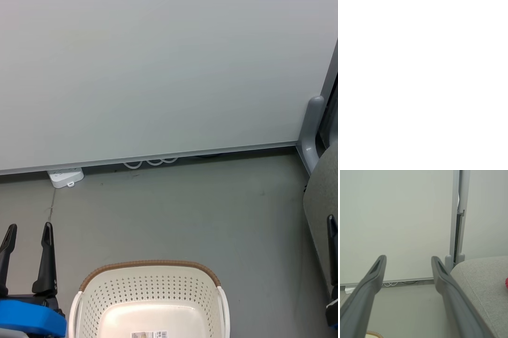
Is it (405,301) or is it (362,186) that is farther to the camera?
(405,301)

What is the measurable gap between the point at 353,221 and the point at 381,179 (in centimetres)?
25.9

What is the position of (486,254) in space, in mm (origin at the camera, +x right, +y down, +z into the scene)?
(389, -1, 761)

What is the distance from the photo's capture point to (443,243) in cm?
69.1

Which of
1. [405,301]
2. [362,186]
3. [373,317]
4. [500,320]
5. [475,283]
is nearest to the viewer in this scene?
[500,320]

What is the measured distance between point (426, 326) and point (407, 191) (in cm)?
67.4

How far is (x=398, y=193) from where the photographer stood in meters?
0.546

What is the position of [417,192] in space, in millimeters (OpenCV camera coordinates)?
(-31, -304, 556)

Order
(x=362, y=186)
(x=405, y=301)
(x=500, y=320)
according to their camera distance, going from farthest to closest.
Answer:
1. (x=405, y=301)
2. (x=362, y=186)
3. (x=500, y=320)

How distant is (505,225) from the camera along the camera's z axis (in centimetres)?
68.6

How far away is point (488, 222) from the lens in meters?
0.668

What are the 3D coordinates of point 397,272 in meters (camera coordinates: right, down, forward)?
(-0.179, 0.126, 0.745)

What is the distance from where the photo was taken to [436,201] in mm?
586

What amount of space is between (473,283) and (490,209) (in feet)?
1.567

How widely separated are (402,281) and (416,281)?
0.428 ft

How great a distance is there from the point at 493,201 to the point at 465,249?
0.286 meters

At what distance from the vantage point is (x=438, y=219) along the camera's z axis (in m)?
0.627

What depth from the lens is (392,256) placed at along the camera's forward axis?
68.9cm

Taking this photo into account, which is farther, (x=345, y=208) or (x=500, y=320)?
(x=345, y=208)

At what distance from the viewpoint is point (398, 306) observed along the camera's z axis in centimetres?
67.5

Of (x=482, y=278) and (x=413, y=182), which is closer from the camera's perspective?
(x=482, y=278)

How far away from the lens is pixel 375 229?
23.92 inches

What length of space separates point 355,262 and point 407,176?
22.62 inches
